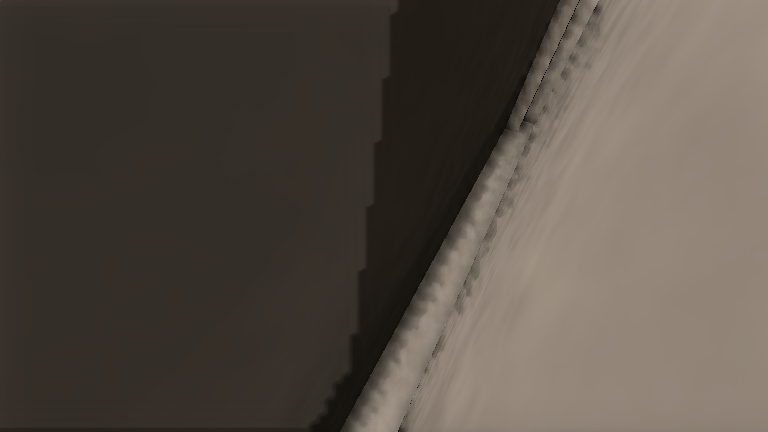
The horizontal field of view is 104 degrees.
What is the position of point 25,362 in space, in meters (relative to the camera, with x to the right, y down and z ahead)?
(-0.067, 0.028, 0.057)

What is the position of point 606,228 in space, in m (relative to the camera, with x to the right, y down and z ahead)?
(0.073, 0.004, 0.099)

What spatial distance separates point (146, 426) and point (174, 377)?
0.016 m

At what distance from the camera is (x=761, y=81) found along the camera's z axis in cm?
6.0

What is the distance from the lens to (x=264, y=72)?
7.6cm

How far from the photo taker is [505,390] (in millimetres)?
119

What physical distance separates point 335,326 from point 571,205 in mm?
184

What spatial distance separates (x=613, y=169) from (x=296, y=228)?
0.418 ft

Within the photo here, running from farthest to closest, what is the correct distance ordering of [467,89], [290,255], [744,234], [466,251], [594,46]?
[466,251] > [594,46] > [467,89] > [290,255] > [744,234]

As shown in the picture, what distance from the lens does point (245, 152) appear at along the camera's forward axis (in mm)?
82

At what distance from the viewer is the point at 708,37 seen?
0.301 feet

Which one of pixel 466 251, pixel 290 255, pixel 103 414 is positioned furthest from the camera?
pixel 466 251

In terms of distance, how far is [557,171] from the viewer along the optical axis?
23.4cm

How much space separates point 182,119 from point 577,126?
27.1cm

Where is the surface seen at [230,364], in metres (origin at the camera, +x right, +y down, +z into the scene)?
(-0.062, 0.060, 0.122)

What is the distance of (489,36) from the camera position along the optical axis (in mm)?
281

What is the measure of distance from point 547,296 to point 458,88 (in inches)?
7.86

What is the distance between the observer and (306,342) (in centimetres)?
19.3

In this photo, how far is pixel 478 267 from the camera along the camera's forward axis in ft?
1.847

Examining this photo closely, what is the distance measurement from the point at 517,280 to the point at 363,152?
0.126 metres

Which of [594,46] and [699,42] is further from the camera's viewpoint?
[594,46]

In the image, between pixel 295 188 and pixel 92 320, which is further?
pixel 295 188

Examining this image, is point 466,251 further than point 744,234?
Yes
